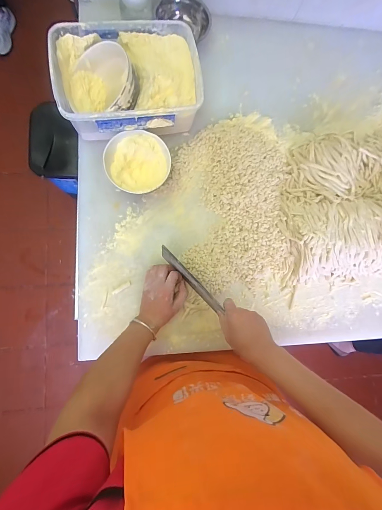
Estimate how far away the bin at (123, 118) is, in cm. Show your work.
Opposite edges: (50, 80), (203, 80)
Actual size ≈ 35.0 cm
Size in pixels = 203 - 50 = 153 px
Focal length ≈ 260 px
Distance = focal length * actual size / size in pixels = 260 * 35.0 / 153 = 59.5 cm
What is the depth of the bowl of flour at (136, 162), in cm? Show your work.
Opposite edges: (102, 161), (171, 161)
Actual size ≈ 16.0 cm
Size in pixels = 171 - 102 = 69 px
Distance = focal length * actual size / size in pixels = 260 * 16.0 / 69 = 60.3 cm
